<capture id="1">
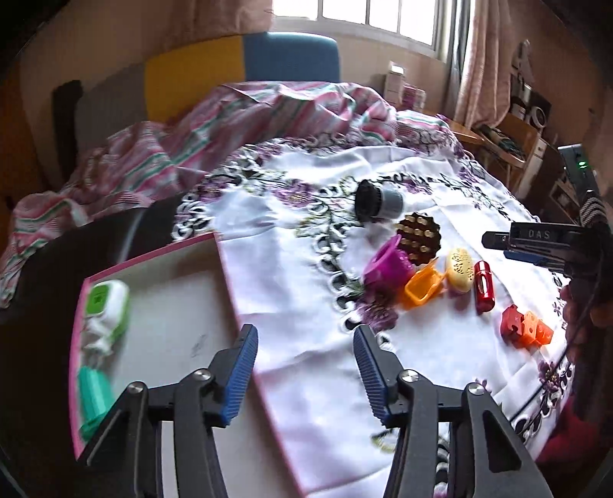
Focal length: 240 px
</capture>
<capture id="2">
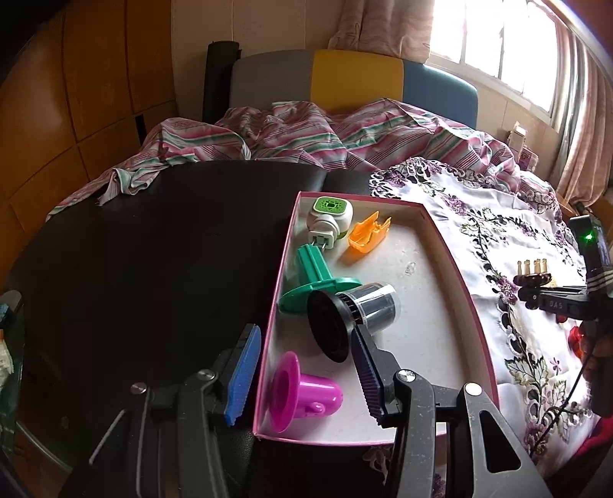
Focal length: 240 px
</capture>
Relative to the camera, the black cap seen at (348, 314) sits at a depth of 16 centimeters.
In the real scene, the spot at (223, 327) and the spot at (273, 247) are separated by 12 centimeters, point to point.
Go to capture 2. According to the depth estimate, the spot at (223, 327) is 21 centimeters from the camera.
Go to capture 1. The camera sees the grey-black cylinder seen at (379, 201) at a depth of 29 centimeters.
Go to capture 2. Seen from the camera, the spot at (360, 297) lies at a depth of 18 centimeters.
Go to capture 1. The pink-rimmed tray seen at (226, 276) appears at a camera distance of 20 centimeters.
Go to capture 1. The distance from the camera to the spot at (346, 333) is 21 centimeters.
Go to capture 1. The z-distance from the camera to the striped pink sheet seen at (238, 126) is 49 centimeters.
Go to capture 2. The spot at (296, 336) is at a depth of 20 centimeters.
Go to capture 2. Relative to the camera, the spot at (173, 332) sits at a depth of 20 centimeters.
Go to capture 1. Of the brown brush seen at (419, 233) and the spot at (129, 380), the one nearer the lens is the spot at (129, 380).
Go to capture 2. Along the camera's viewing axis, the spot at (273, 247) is 29 centimeters out.
